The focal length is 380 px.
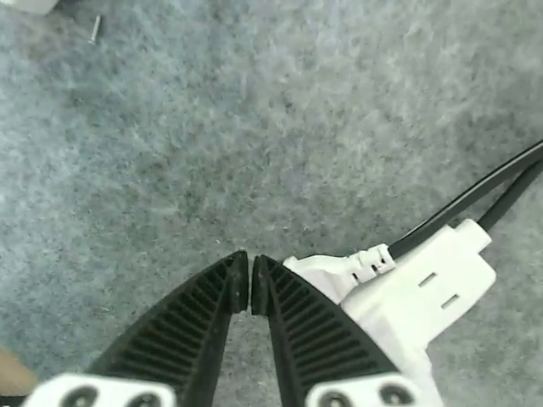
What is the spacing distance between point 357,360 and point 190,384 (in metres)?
0.036

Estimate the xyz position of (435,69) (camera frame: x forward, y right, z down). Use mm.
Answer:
(132, 54, -46)

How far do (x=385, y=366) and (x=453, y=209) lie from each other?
7.9 cm

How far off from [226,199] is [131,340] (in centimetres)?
6.8

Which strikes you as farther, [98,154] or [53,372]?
[53,372]

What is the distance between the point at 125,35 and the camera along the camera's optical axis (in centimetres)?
13.1

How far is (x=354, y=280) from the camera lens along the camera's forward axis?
137mm

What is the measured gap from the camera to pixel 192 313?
96 millimetres

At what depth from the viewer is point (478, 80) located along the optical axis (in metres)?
0.133

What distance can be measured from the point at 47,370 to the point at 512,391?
19.7 centimetres

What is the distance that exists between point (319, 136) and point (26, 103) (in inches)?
4.13

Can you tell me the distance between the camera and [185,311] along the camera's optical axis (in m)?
0.097

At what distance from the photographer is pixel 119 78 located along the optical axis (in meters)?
0.134

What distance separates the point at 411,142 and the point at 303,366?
9.0cm

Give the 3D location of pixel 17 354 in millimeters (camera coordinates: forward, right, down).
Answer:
(160, -110, 63)

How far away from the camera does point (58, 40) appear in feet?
0.431

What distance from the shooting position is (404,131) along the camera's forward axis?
0.137m

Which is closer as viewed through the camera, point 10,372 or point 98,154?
point 98,154

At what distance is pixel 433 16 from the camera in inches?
5.06

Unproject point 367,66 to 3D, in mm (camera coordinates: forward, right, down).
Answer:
(132, 30, -47)
